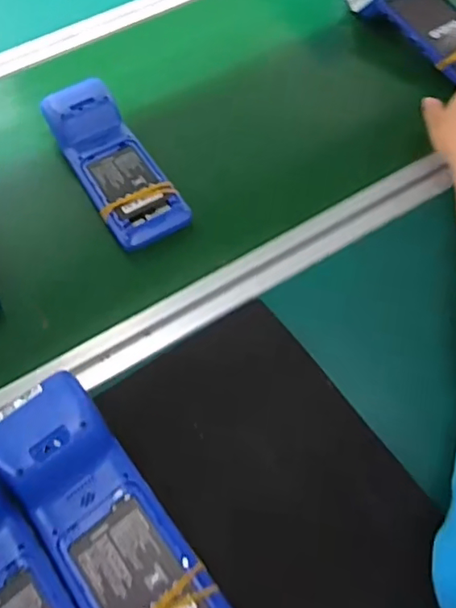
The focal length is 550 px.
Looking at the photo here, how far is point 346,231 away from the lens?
22.06 inches

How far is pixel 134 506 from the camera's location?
41.8 centimetres

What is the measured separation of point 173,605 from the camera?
15.45 inches

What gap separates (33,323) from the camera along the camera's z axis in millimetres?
886

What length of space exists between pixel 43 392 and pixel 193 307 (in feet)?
0.539

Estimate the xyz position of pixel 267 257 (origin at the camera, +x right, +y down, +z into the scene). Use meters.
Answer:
(0.037, -0.049, 0.549)

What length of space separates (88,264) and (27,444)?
552 mm

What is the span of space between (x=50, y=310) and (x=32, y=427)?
51.9 centimetres

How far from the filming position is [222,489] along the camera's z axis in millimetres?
518

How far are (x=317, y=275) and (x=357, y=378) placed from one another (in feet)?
0.324

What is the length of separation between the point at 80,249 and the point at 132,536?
0.590 metres

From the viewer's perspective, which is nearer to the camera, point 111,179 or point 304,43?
point 111,179

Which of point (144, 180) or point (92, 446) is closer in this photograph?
point (92, 446)

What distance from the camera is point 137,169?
58.0 centimetres

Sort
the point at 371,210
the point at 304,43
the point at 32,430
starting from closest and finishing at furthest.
the point at 32,430 < the point at 371,210 < the point at 304,43

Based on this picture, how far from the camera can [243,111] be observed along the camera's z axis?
873mm

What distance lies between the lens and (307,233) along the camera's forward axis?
22.03 inches

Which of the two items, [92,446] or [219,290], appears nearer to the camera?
[92,446]

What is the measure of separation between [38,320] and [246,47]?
55.0 cm

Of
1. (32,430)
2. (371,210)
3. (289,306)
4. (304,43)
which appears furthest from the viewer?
(304,43)

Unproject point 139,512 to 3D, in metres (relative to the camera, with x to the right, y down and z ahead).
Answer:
(-0.066, 0.147, 0.416)

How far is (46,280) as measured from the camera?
0.891m

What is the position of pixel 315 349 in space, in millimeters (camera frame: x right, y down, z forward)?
(73, 36, 501)
